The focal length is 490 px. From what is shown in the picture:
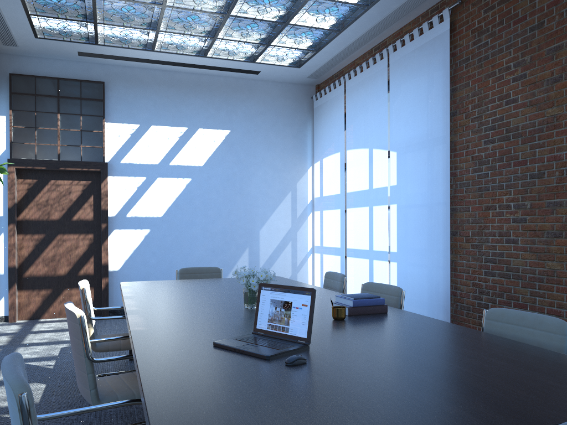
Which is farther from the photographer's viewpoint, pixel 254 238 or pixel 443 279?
pixel 254 238

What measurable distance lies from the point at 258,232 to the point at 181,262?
1.42 meters

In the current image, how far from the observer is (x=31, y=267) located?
7.50m

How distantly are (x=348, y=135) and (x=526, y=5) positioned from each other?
135 inches

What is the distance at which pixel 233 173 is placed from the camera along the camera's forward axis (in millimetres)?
8499

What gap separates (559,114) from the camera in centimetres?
414

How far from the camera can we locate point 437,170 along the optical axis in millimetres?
5566

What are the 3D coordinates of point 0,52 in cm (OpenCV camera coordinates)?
(-417, -265, 724)

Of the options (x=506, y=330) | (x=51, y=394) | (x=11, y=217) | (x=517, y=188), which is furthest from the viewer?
(x=11, y=217)

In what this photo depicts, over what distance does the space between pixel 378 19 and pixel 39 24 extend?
433 cm

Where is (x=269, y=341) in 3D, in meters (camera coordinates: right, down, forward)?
(-0.07, 0.53, 2.37)

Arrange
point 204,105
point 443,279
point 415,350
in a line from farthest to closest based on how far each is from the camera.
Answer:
1. point 204,105
2. point 443,279
3. point 415,350

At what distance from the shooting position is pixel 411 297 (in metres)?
6.05

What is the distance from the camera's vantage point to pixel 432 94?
222 inches

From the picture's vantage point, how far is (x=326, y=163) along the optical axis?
330 inches

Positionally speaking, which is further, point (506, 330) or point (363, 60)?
point (363, 60)

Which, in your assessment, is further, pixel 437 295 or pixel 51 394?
pixel 437 295

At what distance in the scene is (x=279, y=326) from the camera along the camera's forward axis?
2.45 metres

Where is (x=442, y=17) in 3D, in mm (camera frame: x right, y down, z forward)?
(1821, -2459, 5632)

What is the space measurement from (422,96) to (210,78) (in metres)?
3.97

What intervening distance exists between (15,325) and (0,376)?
2723mm

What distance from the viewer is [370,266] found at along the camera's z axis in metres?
7.01

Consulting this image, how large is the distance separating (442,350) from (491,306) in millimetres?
2949
